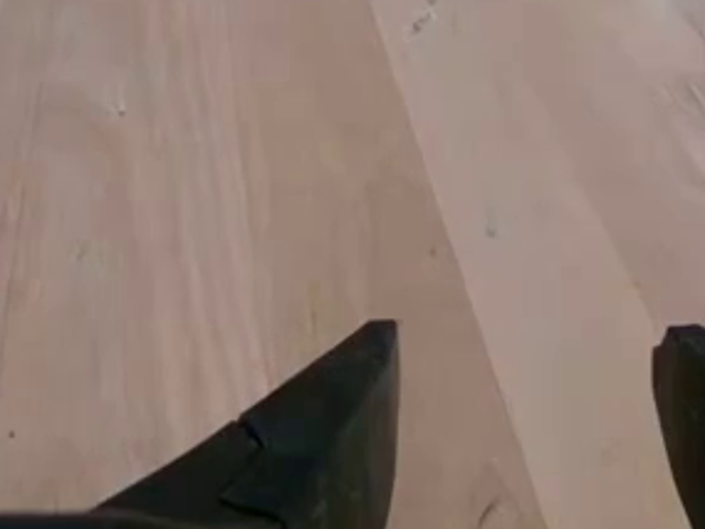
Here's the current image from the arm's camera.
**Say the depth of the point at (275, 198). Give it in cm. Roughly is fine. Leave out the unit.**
20

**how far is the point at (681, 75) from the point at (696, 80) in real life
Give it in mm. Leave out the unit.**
7

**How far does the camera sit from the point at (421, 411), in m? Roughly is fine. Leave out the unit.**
0.16

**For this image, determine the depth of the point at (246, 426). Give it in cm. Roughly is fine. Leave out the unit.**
8

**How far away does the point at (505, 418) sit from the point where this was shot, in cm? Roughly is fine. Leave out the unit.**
17

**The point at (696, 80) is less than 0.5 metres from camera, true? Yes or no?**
yes

